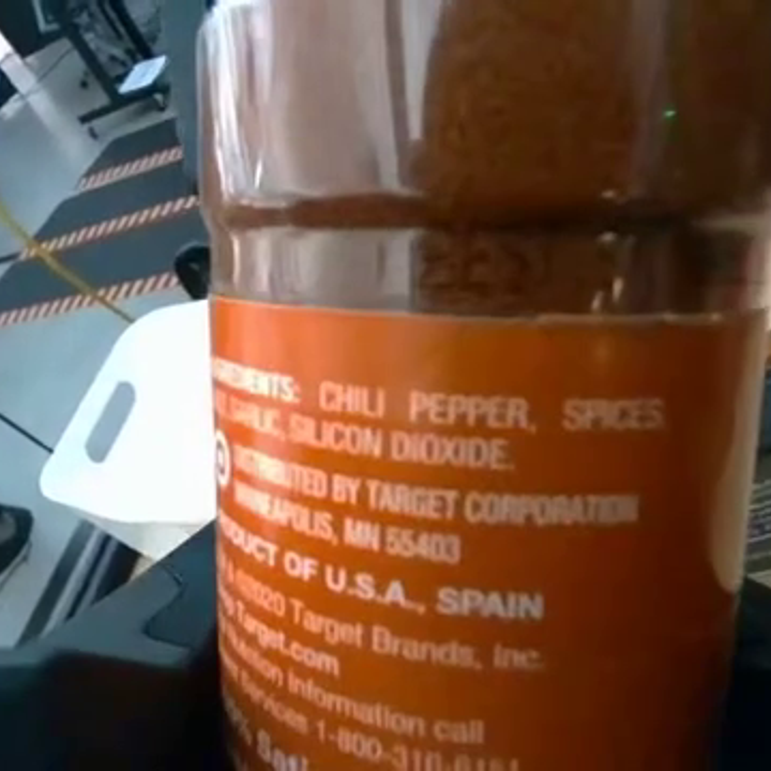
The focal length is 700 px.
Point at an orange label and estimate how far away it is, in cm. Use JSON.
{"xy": [485, 470], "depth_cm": 4.7}
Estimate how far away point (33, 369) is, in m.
2.519
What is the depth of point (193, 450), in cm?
45.1
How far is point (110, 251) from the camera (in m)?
2.898
